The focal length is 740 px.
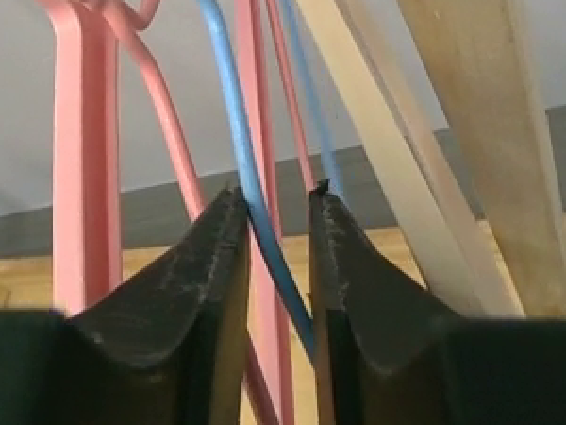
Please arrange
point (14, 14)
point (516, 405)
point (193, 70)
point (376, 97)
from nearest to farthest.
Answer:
point (516, 405)
point (376, 97)
point (14, 14)
point (193, 70)

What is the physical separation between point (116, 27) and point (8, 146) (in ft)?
1.859

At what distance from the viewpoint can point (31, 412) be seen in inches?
1.33

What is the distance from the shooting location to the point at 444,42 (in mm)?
122

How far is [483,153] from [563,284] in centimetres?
10.1

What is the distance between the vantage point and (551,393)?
0.111 feet

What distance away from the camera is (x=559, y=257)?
21.8 cm

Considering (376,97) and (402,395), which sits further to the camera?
(376,97)

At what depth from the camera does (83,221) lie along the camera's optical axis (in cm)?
14.5

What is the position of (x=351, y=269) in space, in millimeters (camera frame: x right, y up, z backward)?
(9, -7, -101)

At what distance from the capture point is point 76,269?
14.2 cm

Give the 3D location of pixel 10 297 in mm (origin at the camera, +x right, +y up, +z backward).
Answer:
(-266, -81, -739)

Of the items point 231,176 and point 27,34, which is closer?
point 27,34

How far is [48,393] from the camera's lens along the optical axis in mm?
34

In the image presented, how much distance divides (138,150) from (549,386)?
674 mm

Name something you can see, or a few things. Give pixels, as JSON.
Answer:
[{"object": "blue hanger", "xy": [229, 67]}]

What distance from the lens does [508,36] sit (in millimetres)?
121

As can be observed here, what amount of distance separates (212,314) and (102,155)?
77 millimetres
